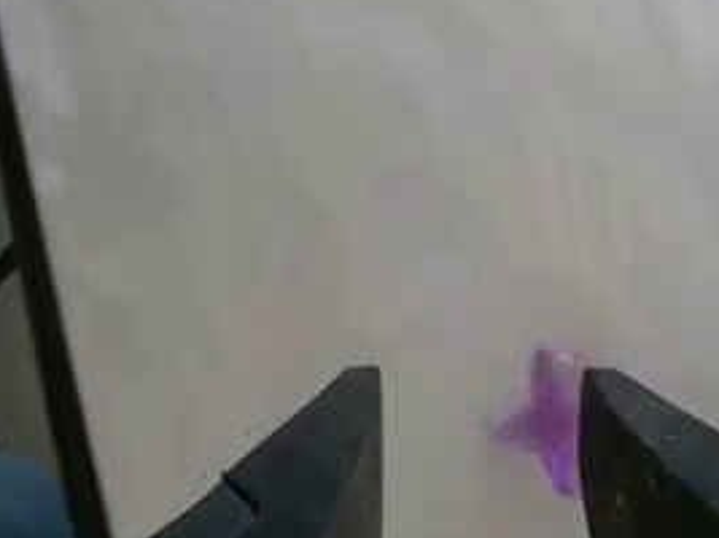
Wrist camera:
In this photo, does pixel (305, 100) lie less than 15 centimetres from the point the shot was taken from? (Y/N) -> N
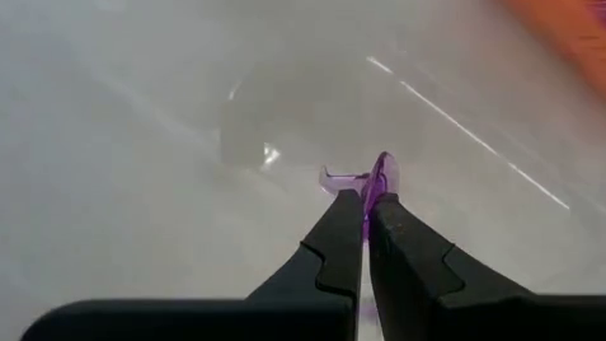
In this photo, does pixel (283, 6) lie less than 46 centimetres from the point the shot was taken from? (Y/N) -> Y
